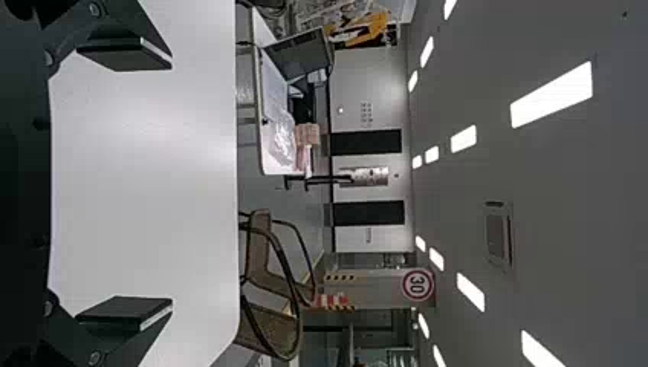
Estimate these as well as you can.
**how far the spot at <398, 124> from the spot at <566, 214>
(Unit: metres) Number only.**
7.12

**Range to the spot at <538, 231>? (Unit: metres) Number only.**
3.14

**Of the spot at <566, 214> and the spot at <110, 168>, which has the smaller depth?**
spot at <110, 168>

